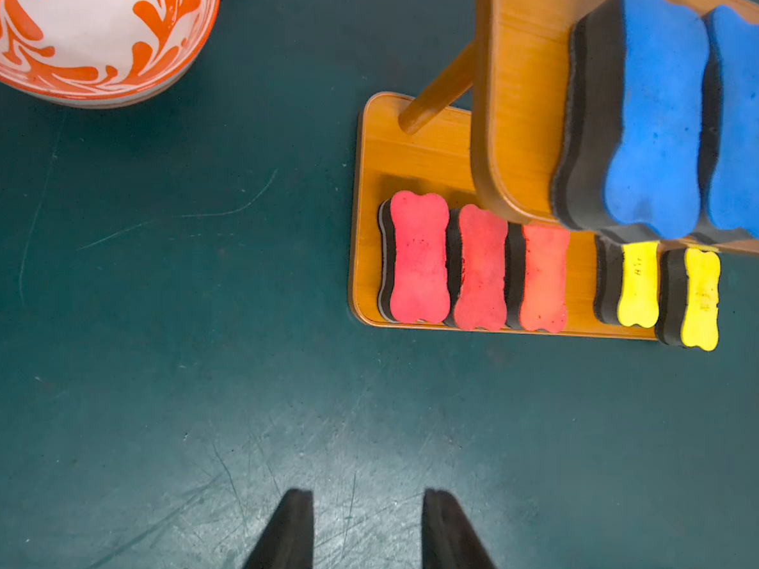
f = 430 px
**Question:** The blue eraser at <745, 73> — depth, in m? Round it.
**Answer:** Looks like 0.14 metres.

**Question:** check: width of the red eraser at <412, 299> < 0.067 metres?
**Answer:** yes

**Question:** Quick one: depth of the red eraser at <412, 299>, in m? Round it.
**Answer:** Around 0.24 metres.

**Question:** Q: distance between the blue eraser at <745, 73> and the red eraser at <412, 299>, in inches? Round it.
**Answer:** Somewhere around 6 inches.

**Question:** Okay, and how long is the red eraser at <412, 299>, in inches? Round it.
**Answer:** It measures roughly 3 inches.

